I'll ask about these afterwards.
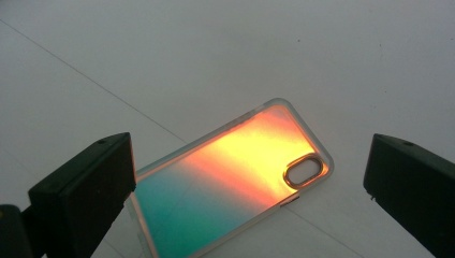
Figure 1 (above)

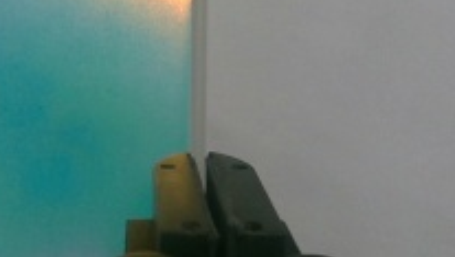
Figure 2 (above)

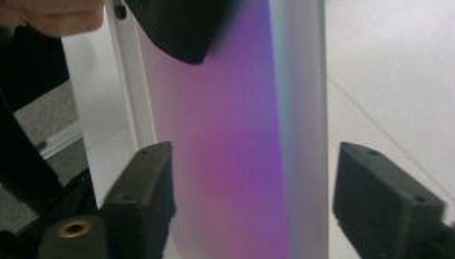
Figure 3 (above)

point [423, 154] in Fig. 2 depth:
198mm
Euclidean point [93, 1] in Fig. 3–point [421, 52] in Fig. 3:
221mm
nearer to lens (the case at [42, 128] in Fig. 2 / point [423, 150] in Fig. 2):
The case at [42, 128] in Fig. 2
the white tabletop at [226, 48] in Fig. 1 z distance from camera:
228mm
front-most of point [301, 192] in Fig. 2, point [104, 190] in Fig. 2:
Point [104, 190] in Fig. 2
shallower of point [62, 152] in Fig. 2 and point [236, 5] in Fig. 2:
Point [62, 152] in Fig. 2
